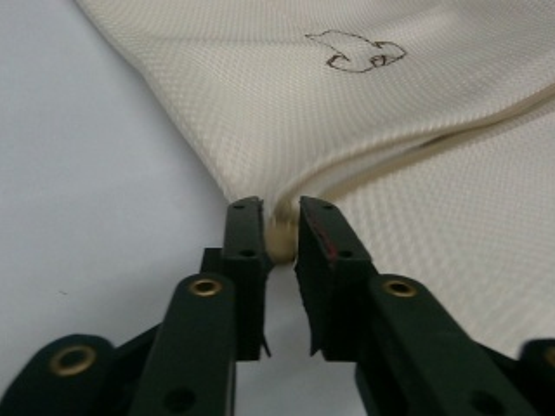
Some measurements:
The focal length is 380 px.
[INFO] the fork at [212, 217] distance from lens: Not found.
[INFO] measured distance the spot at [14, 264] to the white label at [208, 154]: Not in this picture.
